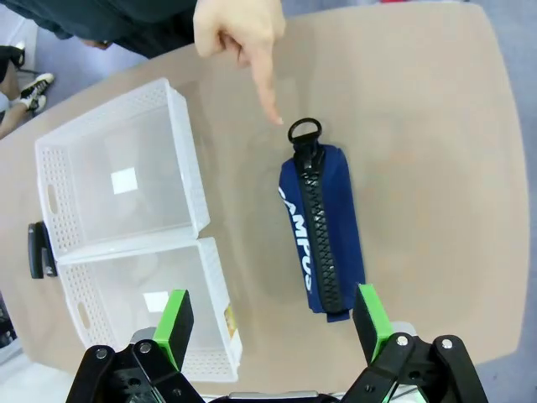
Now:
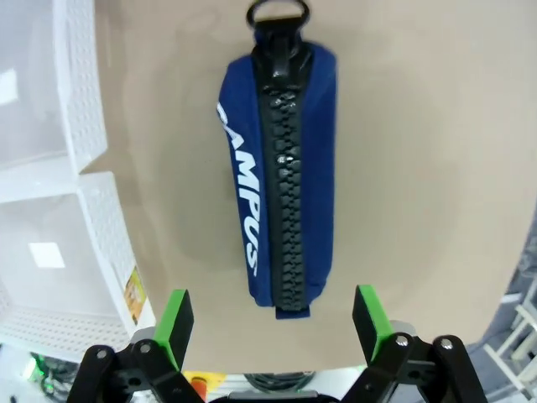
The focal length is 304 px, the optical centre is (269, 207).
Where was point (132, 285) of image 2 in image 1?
[227, 315]
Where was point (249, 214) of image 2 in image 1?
[304, 254]
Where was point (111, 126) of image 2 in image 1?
[211, 208]
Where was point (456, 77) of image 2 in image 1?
[430, 141]
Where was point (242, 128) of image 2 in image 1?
[293, 200]
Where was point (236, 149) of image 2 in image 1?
[292, 214]
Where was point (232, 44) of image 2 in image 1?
[282, 151]
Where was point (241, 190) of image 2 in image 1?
[298, 240]
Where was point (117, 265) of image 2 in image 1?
[219, 295]
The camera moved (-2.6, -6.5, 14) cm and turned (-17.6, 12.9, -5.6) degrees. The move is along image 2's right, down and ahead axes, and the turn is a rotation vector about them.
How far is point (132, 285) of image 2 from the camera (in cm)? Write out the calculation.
In image 1: (227, 315)
Lens distortion: too large to triangulate
Depth by eye: about 28.1 cm
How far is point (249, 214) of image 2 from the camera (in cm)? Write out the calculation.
In image 1: (304, 254)
Lens distortion: small
Without the rotation = (304, 254) rotated by (17.6, -12.9, 5.6) degrees = (235, 159)
Parallax in y = 159 - 214 = -55 px
Pixels from centre = 159 - 207 = -48 px
Depth = (focal length * move down - pixels from centre * move ahead) / parallax = (304 * (-6.5) - (-48) * 14) / (-55) = (-1976 - (-672)) / (-55) = -1304 / (-55) = 23.7 cm
